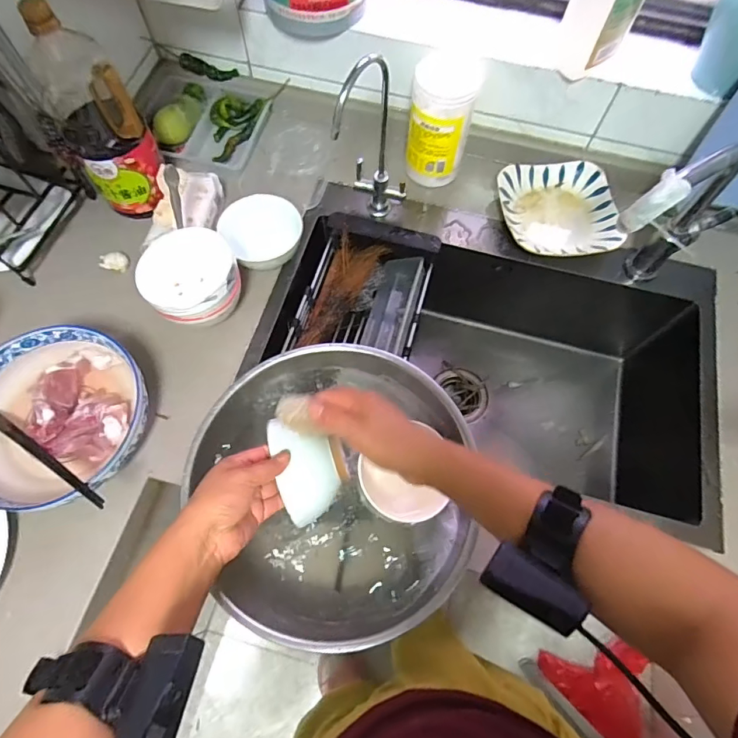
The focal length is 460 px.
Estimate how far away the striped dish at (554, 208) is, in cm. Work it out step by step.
Edges: (500, 208), (618, 209)
Real span ~ 19.6 cm
Span in pixels = sqrt((618 - 500)**2 + (209 - 208)**2) = 118 px
Distance = focal length * real span / span in pixels = 460 * 19.6 / 118 = 76.4 cm
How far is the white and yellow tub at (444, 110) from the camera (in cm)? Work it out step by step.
Edges: (457, 50), (419, 185)
Real span ~ 22.5 cm
Span in pixels = sqrt((457 - 419)**2 + (185 - 50)**2) = 140 px
Distance = focal length * real span / span in pixels = 460 * 22.5 / 140 = 73.9 cm
